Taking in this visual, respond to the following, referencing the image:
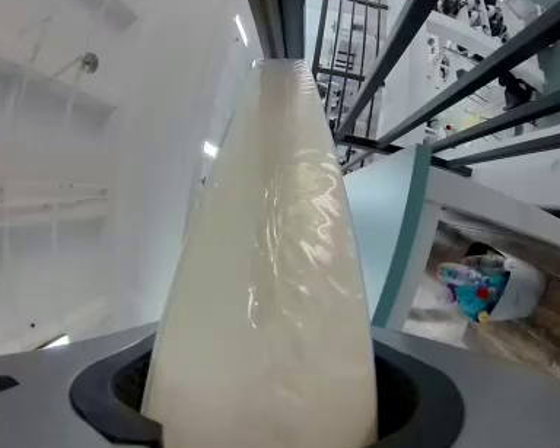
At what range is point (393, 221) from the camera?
11.62 inches

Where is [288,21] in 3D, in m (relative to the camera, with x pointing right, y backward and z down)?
(0.019, -0.270, -0.319)

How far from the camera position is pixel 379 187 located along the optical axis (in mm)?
375

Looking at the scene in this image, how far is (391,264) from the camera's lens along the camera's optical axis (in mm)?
274

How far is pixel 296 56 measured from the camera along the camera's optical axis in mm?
371

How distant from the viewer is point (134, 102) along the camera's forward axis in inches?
92.23

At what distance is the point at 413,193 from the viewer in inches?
10.38

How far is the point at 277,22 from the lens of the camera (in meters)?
0.270

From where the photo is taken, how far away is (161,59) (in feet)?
7.494

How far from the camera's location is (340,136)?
823 mm
